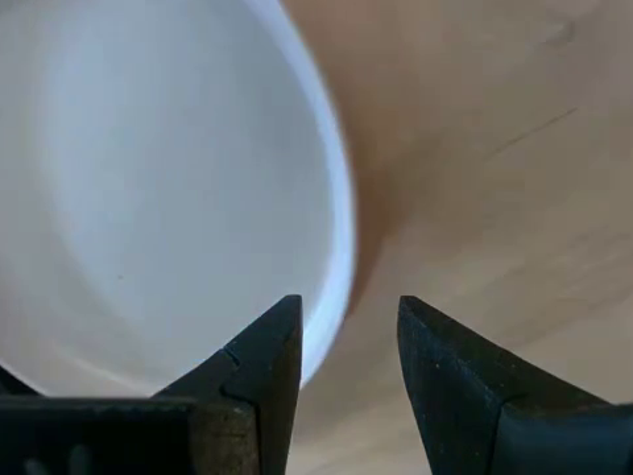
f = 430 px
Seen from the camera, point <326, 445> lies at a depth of 17.3 centimetres.
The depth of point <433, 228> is 12.6 centimetres.
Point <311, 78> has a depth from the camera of 11.8 centimetres.
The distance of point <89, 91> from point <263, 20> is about 6.7 centimetres.
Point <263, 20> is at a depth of 11.6 centimetres.
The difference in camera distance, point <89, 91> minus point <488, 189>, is 2.4 centimetres.
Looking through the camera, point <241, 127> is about 13.0 centimetres away.
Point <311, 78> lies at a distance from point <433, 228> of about 5.5 centimetres.
